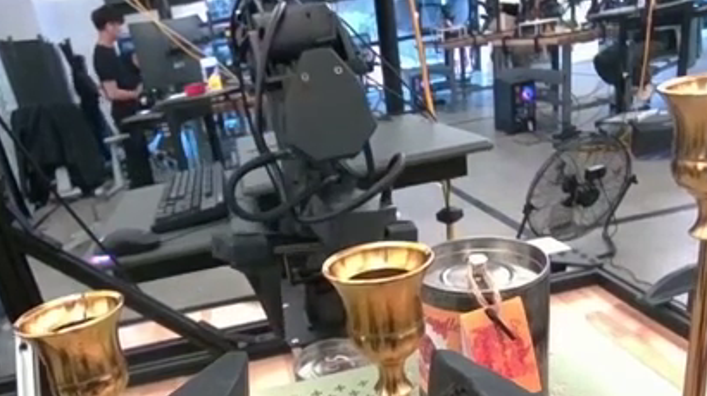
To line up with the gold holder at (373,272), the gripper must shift right.
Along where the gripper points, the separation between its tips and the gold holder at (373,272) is 6.4 cm.
